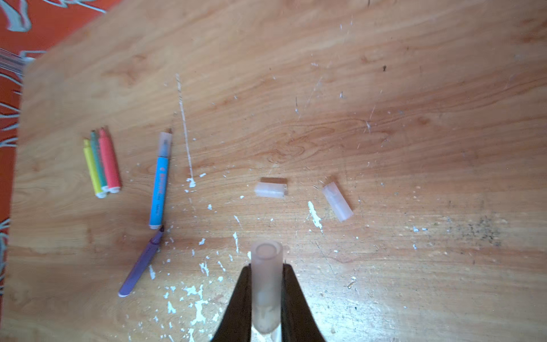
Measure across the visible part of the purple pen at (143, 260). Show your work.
Physical size ≈ 11.8 cm
Edges: (121, 297), (163, 228)
Size in pixels = √((163 − 121)² + (297 − 228)²) = 81 px
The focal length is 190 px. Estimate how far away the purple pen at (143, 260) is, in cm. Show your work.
Distance from the camera = focal length × physical size ÷ size in pixels = 190 × 11.8 ÷ 81 = 27.7 cm
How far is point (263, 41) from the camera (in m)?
0.257
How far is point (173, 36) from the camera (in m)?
0.321
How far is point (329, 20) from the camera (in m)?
0.226
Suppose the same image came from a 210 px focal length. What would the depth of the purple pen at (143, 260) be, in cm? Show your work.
Distance from the camera = focal length × physical size ÷ size in pixels = 210 × 11.8 ÷ 81 = 30.6 cm
